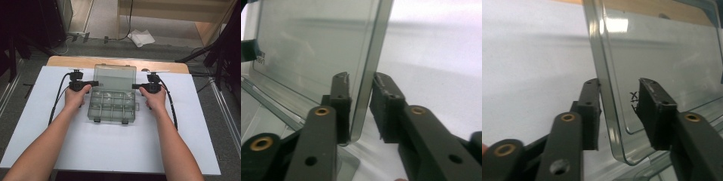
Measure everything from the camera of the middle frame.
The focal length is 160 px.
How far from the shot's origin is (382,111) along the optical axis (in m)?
0.081

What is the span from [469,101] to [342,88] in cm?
8.3

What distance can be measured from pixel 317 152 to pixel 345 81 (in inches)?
2.01

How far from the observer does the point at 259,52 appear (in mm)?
214

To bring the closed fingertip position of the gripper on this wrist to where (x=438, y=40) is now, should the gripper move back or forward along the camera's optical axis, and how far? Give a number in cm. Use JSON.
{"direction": "forward", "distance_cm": 2.3}

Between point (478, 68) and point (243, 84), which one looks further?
point (243, 84)

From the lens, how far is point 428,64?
13.2 cm

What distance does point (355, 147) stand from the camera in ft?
0.438

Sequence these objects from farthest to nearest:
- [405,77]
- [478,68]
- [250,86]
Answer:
[250,86] > [405,77] > [478,68]

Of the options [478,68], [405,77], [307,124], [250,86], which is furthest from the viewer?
[250,86]

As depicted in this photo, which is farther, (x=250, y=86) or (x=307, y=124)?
(x=250, y=86)

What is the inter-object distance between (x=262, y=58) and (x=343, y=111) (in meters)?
0.191

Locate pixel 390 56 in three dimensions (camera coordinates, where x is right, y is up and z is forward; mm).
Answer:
(26, 30, 150)

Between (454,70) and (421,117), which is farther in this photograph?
(454,70)

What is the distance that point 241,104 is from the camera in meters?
0.174

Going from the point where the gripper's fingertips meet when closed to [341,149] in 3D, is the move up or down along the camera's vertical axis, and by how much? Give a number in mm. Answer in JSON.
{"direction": "down", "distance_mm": 44}

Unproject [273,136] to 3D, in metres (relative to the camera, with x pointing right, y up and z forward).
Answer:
(-0.034, -0.018, 0.060)

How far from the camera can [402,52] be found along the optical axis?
0.146m

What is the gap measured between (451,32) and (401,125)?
0.097 meters

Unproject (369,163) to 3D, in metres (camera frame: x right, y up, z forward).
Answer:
(0.006, -0.055, 0.125)

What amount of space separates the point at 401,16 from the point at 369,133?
0.114m

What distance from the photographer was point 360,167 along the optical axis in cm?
12.7

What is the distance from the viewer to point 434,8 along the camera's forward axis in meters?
0.147

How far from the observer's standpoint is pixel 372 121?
136 mm

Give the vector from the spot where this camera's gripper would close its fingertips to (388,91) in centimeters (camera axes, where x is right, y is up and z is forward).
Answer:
(1.4, 0.6, -3.0)

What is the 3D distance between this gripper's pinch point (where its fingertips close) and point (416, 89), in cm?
4.6

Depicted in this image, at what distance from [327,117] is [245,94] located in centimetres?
15.9
